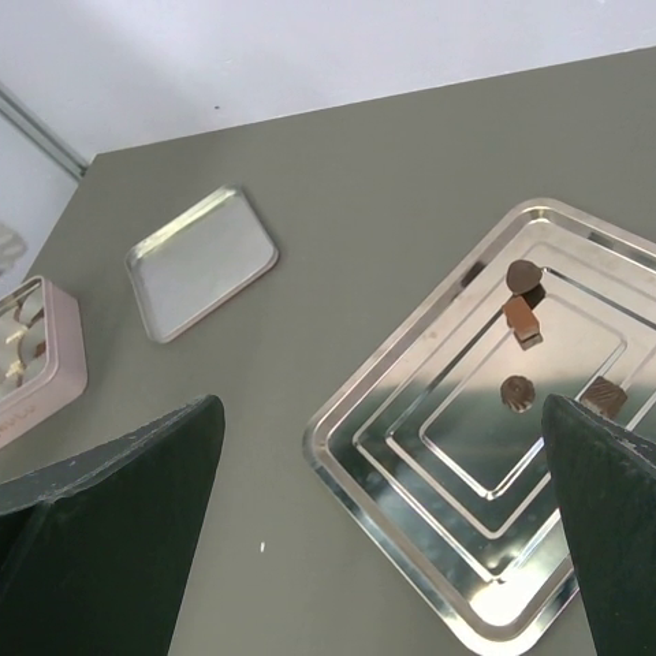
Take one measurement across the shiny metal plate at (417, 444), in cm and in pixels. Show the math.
Actual size ≈ 34.7 cm
Edge pixels: (397, 565), (652, 244)
Size in pixels = √((652 − 397)² + (565 − 244)²) = 410 px
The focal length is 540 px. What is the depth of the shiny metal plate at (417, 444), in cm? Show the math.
Distance = focal length × actual size ÷ size in pixels = 540 × 34.7 ÷ 410 = 45.7 cm
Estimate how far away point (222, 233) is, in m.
0.702
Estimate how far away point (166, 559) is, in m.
0.110
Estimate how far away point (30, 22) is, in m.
0.725
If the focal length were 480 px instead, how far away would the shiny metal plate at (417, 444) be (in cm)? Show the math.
Distance = focal length × actual size ÷ size in pixels = 480 × 34.7 ÷ 410 = 40.6 cm
